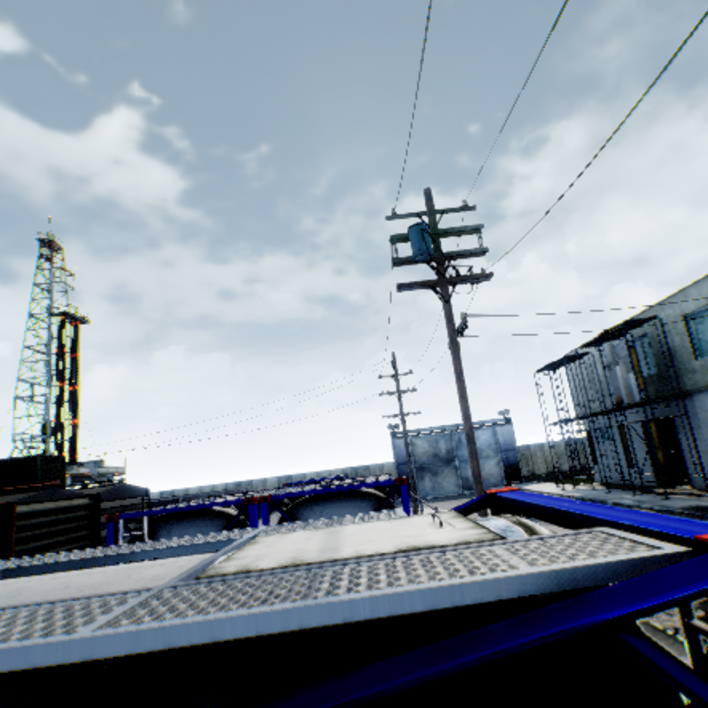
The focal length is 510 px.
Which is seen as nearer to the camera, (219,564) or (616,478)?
(219,564)

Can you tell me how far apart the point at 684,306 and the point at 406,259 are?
20.3 m

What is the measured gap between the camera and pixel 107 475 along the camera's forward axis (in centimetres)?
6200

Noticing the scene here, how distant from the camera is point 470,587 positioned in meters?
1.46

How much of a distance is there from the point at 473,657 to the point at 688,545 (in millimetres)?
727

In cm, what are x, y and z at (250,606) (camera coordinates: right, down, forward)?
(-31, 74, 155)

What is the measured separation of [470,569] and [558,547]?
15.2 inches

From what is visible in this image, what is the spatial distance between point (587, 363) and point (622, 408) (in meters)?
9.05

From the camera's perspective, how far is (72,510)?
523 inches

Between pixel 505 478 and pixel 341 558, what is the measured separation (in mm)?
48875

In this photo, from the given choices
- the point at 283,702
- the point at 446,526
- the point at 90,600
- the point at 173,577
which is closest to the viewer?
the point at 283,702

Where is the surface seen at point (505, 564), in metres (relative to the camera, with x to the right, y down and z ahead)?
(0.48, 0.67, 1.65)

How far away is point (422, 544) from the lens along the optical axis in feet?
7.24

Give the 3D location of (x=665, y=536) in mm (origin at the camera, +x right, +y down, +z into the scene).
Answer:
(1000, 581, 1646)

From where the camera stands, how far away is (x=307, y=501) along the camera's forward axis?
10.5m

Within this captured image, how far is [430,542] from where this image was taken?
2220 millimetres

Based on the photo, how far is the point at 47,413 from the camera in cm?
6354

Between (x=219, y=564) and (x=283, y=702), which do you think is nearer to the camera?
(x=283, y=702)

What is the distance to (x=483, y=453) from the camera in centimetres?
4830

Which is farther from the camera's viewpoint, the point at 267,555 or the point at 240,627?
the point at 267,555

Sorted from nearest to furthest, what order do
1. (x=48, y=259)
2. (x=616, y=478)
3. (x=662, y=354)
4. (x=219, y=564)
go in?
(x=219, y=564), (x=662, y=354), (x=616, y=478), (x=48, y=259)

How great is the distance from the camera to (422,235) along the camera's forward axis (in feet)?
39.5

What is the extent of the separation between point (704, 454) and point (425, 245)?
22.9 m
